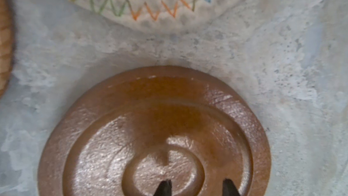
According to the wrist camera, the disc near (154, 132) sits relative to the claw's center line at 2.3 cm up.
For the fingertips to be even with the disc near (154, 132), the arm must advance 1.0 cm.
To line the gripper up with the disc near (154, 132), it needs to move 1.9 cm left.
